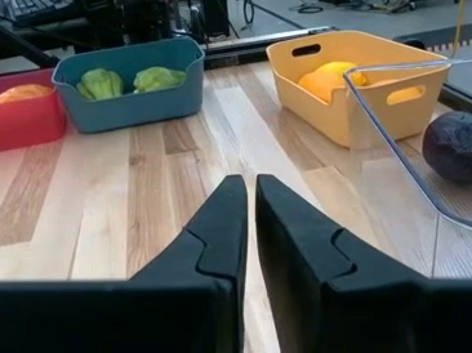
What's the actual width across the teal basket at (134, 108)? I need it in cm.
18.2 centimeters.

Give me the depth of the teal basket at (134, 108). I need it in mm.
556 millimeters.

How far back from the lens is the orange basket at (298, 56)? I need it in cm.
58.8 centimeters.

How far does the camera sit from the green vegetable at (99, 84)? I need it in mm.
594 millimeters.

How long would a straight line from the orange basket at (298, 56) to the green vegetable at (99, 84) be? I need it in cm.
28.2 centimeters.

